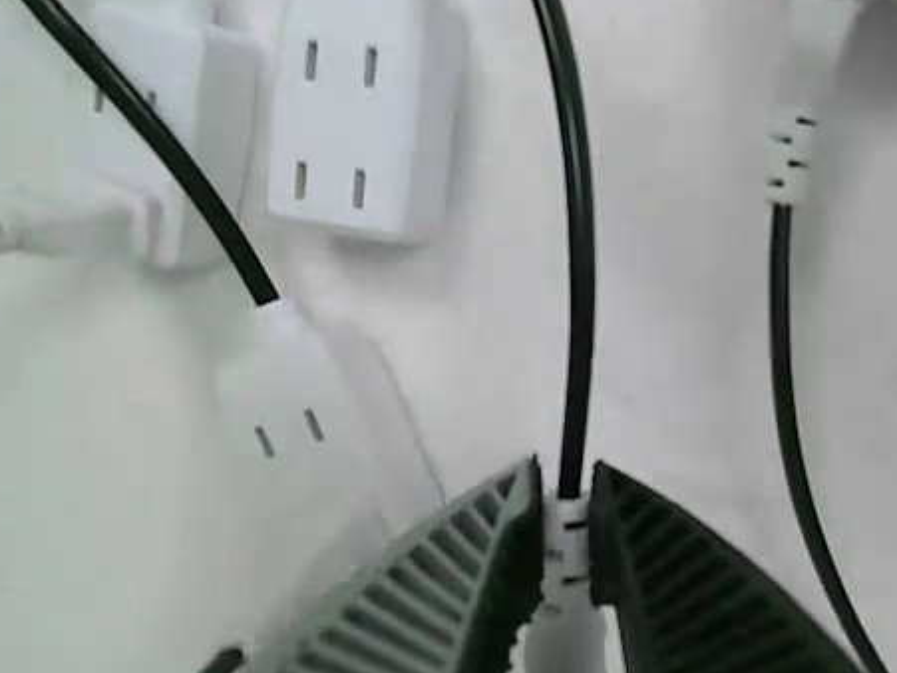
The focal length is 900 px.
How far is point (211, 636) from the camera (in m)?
0.191
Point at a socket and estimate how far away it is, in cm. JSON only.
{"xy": [358, 100], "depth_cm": 14.8}
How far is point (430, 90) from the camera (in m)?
0.147
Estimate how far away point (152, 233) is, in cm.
16.4
